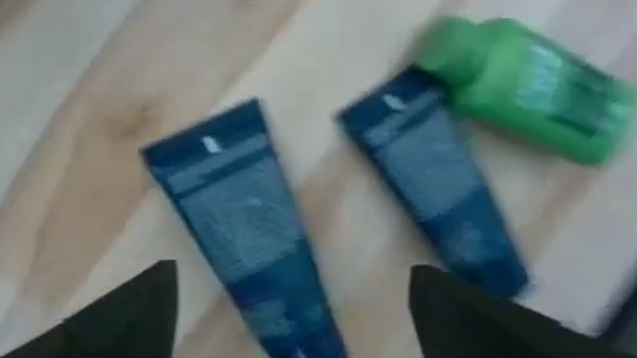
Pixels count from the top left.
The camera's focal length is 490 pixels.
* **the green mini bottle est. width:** 3.8 centimeters.
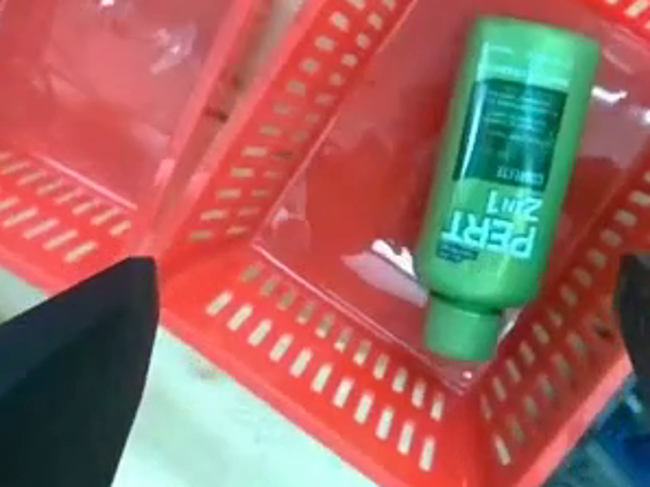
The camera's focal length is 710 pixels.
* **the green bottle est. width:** 3.6 centimeters.
